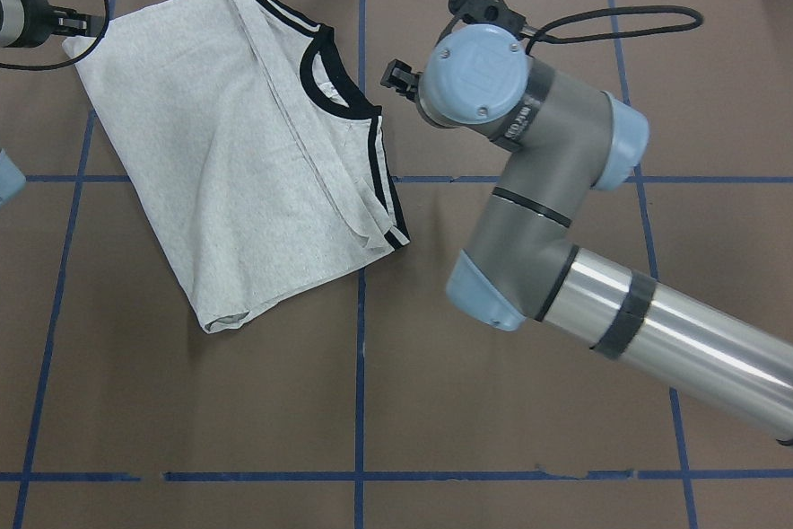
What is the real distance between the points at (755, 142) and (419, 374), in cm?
61.4
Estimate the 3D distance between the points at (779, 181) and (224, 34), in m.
0.85
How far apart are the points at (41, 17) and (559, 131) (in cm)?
61.8
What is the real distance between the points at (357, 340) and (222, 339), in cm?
17.5
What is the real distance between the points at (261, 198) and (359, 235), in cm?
15.5
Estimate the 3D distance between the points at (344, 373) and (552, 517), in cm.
30.1
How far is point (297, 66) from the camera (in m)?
0.96
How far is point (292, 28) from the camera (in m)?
0.98
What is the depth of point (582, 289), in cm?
51.6
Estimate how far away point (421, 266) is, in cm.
85.4
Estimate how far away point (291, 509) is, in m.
0.74
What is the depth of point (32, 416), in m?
0.78
